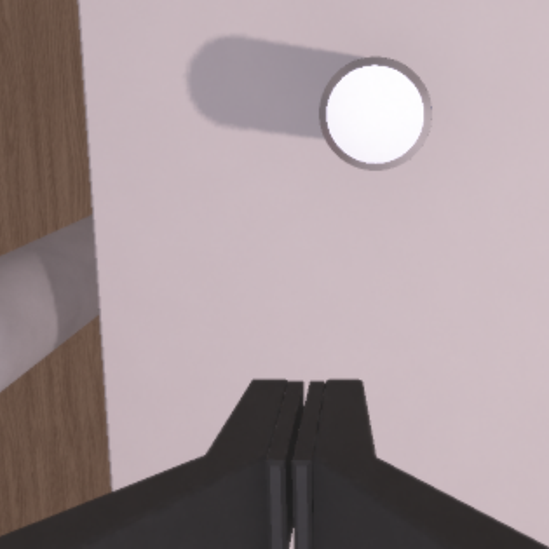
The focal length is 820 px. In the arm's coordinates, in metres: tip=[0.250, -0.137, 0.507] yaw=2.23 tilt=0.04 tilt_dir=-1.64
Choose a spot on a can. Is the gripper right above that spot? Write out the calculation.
Can: pixel (375, 114)
Where the gripper would land: (386, 147)
Gap right in the picture ≈ -0.001 m
Gap up in the picture ≈ 0.028 m
Picture right, in the arm's axes = (cos(yaw), sin(yaw)) = (cos(2.23), sin(2.23)) = (-0.612, 0.790)
Picture up, in the arm's axes = (-sin(yaw), cos(yaw)) = (-0.790, -0.612)
Move = gap right × picture right + gap up × picture up = -0.001 × (-0.612, 0.790) + 0.028 × (-0.790, -0.612) = (-0.022, -0.018) m
Goal = tip + move = (0.250, -0.137) + (-0.022, -0.018) = (0.228, -0.155) m
Distance to move = √((-0.022)² + (-0.018)²) = 0.028 m
Lined up (within 0.02 m)? 0.028 ≥ 0.02, so no
